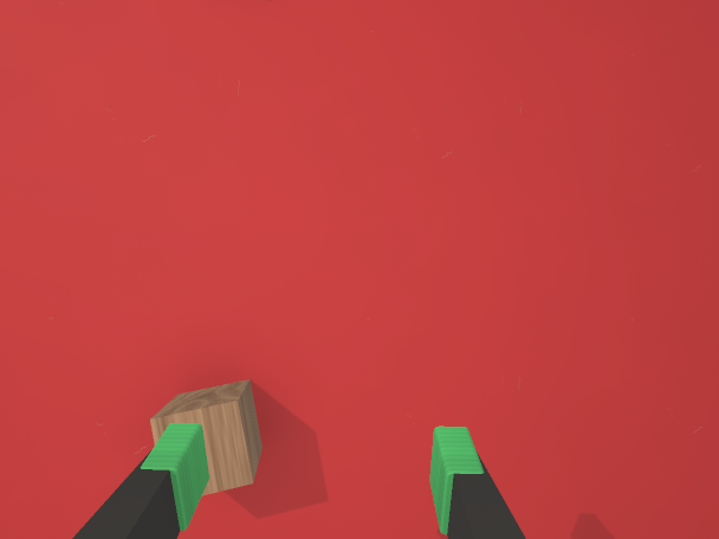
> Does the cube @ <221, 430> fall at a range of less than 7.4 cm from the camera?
No
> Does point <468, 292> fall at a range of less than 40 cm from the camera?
Yes
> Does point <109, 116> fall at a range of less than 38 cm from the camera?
Yes
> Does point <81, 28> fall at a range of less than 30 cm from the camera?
Yes
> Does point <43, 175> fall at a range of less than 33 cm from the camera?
Yes
